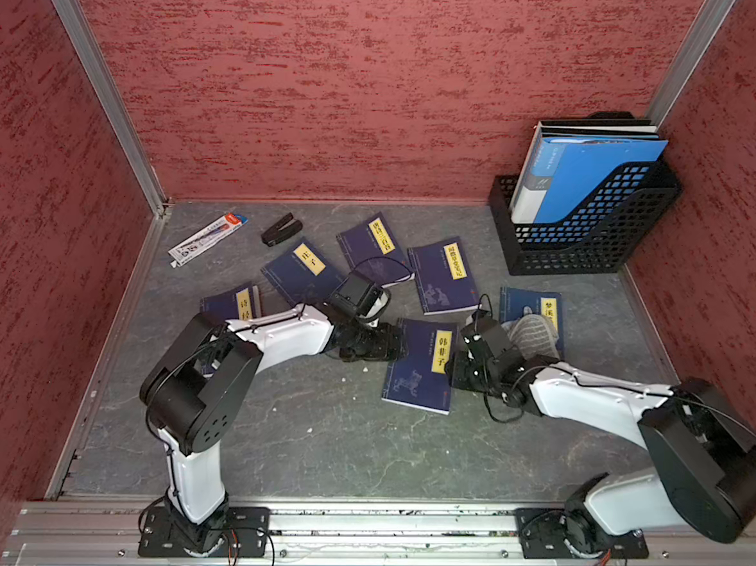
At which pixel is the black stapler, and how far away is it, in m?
(290, 225), 1.160 m
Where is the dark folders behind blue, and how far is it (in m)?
(549, 131), 0.942 m
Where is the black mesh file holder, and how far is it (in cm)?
(568, 238), 112.0 cm
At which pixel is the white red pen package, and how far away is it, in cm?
(224, 224), 116.5 cm
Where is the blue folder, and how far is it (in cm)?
(557, 174), 95.8 cm
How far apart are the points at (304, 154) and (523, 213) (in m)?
0.54
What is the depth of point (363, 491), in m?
0.80
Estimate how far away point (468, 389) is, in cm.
82.8
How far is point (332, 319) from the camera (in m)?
0.68
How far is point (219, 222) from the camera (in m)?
1.18
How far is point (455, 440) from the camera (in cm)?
85.8
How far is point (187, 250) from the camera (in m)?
1.12
